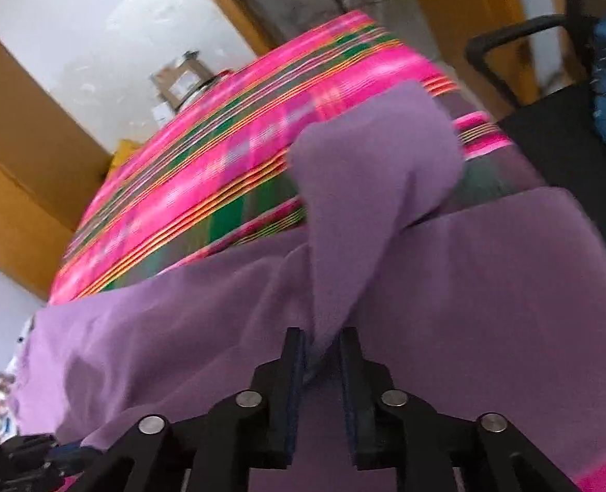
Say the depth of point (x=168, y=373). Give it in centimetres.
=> About 18.5 cm.
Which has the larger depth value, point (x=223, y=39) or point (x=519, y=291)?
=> Point (x=223, y=39).
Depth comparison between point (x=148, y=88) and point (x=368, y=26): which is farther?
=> Point (x=148, y=88).
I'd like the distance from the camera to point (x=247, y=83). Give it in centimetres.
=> About 46.4 cm.
